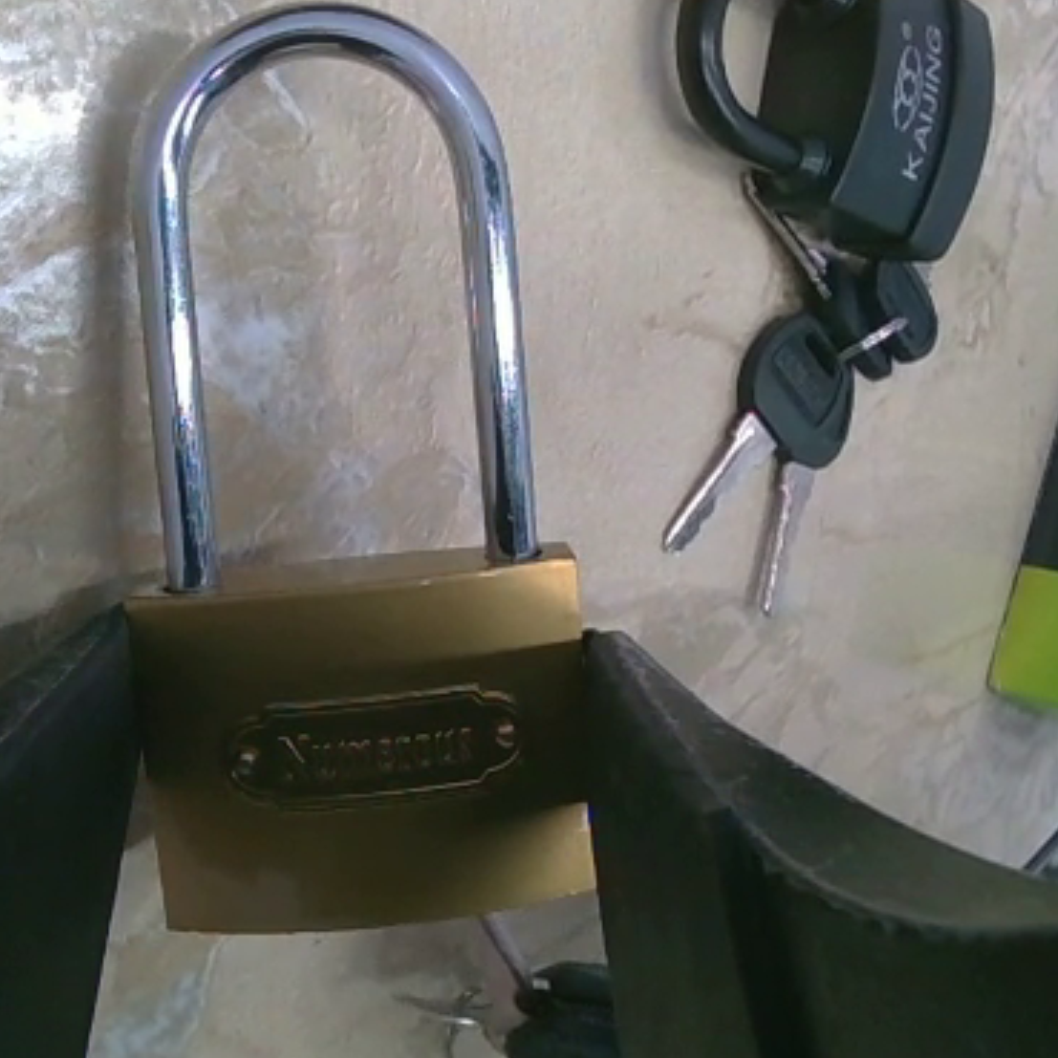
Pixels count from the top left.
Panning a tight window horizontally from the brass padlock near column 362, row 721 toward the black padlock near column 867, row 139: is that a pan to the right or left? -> right
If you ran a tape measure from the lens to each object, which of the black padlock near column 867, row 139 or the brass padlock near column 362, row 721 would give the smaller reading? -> the brass padlock
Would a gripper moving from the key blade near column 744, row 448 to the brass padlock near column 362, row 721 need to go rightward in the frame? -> no
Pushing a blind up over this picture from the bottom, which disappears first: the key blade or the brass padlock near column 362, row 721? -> the brass padlock
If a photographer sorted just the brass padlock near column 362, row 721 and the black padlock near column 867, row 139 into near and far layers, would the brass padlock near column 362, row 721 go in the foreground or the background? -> the foreground
